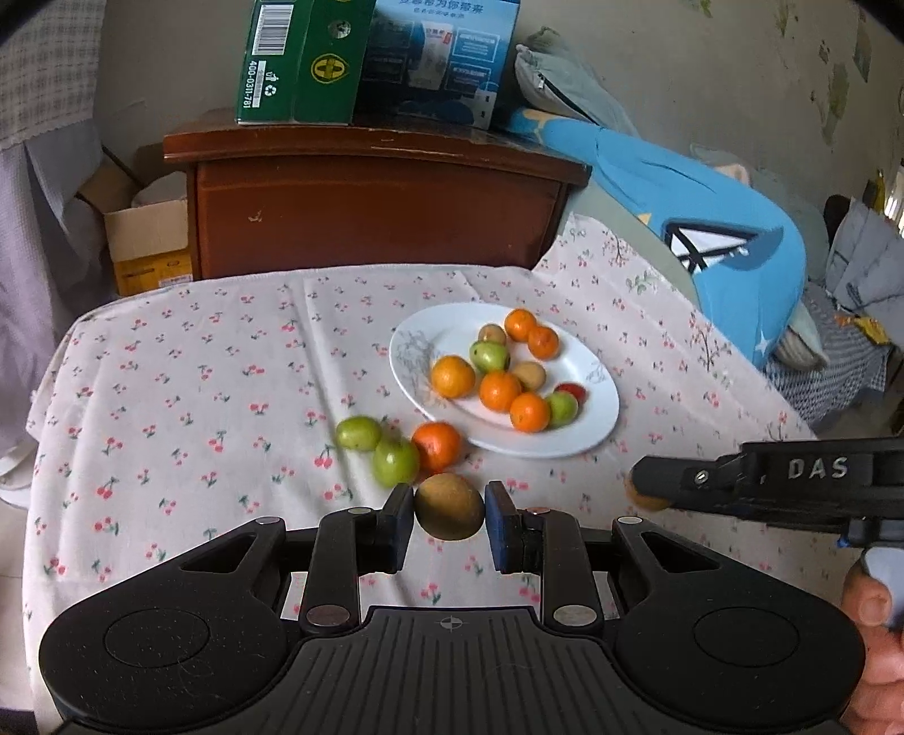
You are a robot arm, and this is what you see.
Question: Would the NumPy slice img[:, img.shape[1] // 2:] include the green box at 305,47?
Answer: no

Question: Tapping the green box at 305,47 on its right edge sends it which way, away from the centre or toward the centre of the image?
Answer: away from the centre

